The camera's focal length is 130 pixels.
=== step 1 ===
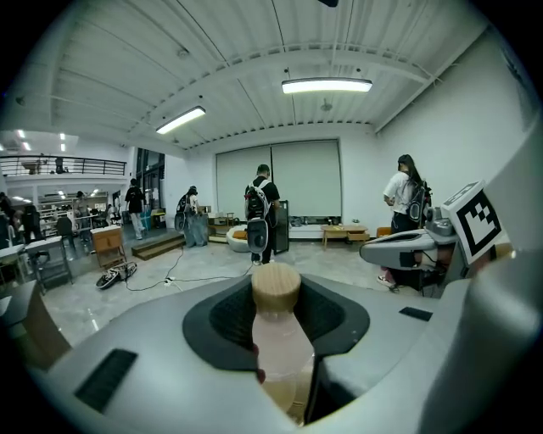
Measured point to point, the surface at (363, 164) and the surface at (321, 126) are 1.46 m apart.
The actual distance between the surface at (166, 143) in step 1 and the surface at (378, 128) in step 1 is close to 5.88 m.
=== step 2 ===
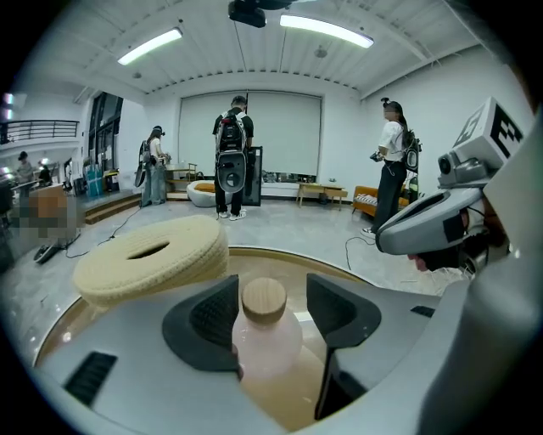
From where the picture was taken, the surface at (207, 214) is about 1.87 m away.
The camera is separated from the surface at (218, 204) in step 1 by 3.94 m.
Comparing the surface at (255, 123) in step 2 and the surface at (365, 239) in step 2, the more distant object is the surface at (255, 123) in step 2.
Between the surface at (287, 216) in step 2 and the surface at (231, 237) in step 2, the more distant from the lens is the surface at (287, 216) in step 2.
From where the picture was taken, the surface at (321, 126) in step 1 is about 2.85 m away.
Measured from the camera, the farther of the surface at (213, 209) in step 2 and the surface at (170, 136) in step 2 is the surface at (170, 136) in step 2.
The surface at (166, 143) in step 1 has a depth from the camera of 2.93 m.
